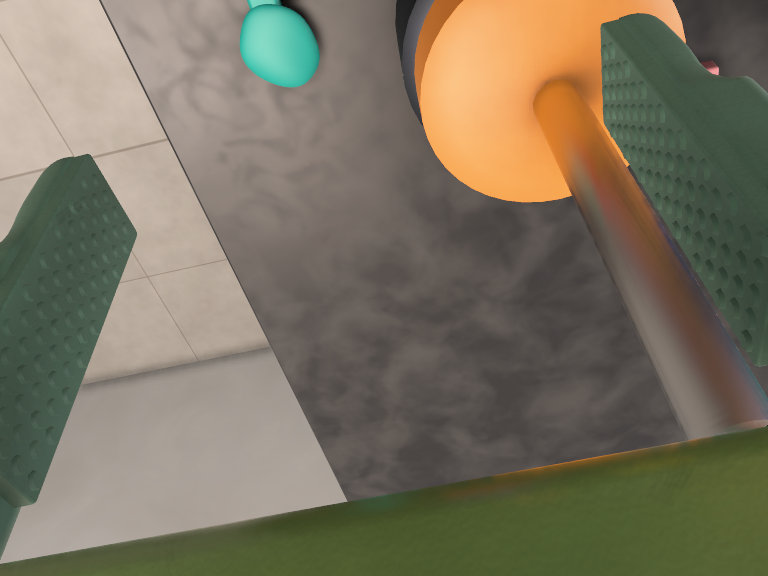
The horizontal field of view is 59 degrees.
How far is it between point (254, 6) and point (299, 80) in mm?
42

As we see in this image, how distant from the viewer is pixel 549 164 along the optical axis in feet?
0.980

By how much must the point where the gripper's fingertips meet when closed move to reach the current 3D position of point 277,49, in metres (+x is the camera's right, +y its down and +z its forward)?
(-0.047, -0.090, 0.204)

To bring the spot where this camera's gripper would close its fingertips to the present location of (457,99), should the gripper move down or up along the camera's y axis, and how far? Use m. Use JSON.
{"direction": "up", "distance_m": 0.045}

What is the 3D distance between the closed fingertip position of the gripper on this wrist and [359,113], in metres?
0.251

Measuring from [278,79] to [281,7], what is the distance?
36 millimetres

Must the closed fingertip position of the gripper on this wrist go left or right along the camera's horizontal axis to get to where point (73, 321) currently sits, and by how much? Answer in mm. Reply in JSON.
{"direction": "left", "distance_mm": 48}

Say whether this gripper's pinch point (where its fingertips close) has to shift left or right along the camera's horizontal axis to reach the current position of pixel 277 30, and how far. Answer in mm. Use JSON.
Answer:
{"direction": "left", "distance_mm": 46}

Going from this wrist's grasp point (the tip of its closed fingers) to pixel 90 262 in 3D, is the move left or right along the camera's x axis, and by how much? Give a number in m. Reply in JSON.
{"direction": "left", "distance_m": 0.050}

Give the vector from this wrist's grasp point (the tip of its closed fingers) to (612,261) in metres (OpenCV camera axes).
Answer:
(0.073, 0.024, 0.054)

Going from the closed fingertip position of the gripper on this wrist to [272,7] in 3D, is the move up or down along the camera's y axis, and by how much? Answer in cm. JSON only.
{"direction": "up", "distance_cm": 10.7}

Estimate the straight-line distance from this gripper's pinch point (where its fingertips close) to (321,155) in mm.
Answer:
264

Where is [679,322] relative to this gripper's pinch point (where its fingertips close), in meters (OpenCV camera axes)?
(0.080, 0.040, 0.025)

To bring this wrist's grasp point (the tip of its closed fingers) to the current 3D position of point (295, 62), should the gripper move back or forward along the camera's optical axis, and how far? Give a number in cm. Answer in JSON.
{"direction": "forward", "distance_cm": 20.9}

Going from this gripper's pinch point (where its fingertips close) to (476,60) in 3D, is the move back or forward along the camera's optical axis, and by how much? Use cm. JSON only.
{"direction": "forward", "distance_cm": 12.4}

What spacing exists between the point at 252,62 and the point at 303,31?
1.23 inches

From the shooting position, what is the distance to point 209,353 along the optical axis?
1781 millimetres

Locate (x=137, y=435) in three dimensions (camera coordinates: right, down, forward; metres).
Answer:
(-0.596, 0.357, 1.650)

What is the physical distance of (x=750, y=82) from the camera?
0.101 m

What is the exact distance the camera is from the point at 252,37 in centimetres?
34.4
